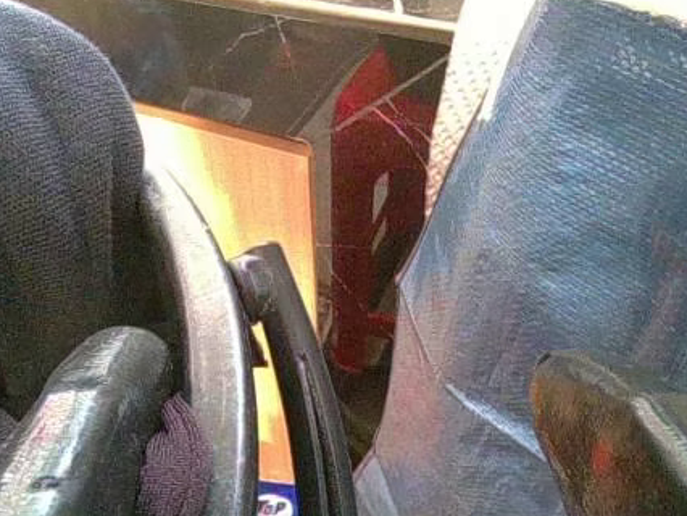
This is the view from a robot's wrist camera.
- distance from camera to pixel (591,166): 271 mm.
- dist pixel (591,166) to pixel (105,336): 232 mm.
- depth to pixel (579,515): 89 mm.
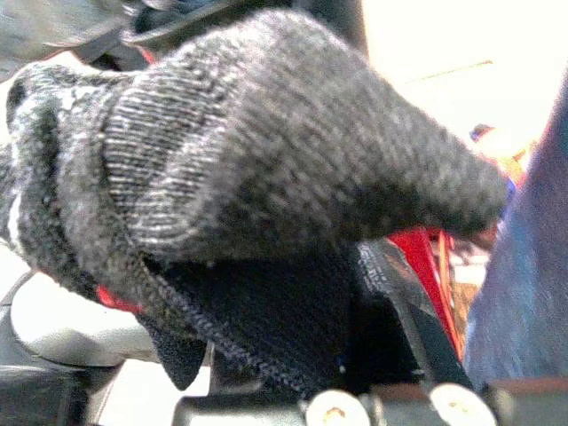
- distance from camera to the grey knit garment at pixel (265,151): 66 mm.
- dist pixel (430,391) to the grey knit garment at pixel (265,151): 53 mm.
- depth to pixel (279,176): 67 mm.
